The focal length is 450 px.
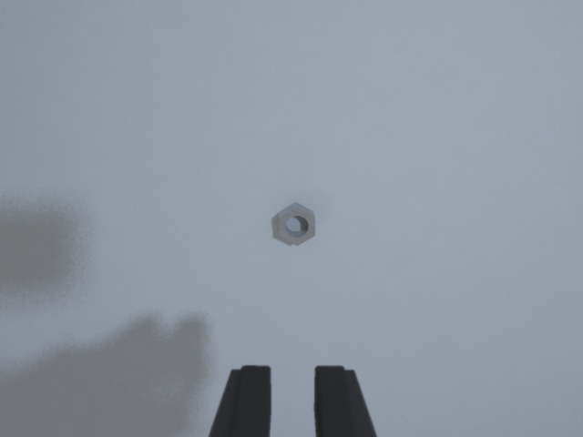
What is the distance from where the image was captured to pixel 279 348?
273 millimetres

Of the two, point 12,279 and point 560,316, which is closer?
point 12,279

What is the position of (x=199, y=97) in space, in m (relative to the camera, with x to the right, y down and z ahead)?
(-0.047, -0.061, 0.227)

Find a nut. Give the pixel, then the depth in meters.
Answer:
[301, 234], 0.244 meters

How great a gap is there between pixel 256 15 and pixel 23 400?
10.48 inches

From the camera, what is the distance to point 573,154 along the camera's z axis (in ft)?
0.798

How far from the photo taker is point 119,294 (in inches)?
10.15

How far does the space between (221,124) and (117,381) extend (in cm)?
17.2

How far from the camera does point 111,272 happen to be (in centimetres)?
25.3

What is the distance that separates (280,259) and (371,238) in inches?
2.10

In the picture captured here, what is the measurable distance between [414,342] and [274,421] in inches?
4.08

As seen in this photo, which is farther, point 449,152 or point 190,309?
point 190,309

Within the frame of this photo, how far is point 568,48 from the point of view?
0.744 feet

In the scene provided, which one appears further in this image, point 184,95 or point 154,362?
point 154,362

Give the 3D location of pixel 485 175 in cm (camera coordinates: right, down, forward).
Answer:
(10.7, -2.4, 24.5)

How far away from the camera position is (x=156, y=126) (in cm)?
23.0

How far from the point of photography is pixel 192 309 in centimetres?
26.2

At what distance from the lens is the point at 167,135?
232mm
